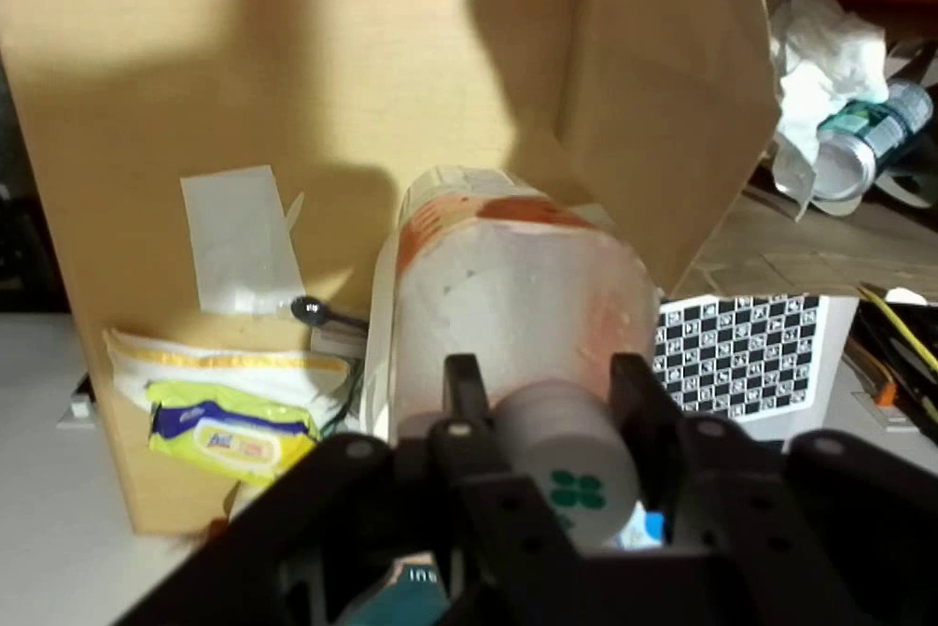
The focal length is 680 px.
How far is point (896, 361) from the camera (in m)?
1.304
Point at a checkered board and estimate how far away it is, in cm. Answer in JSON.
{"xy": [735, 344], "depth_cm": 78.9}
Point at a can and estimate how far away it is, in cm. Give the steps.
Location: (867, 132)
Edge pixels: (812, 192), (911, 82)
Span in the image = √((911 - 812)² + (192 - 82)²) = 148 px
Real span ≈ 11.0 cm
Distance from the camera = focal length · real span / span in the image = 680 · 11.0 / 148 = 50.5 cm
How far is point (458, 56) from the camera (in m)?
0.660
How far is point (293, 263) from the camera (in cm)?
75.7
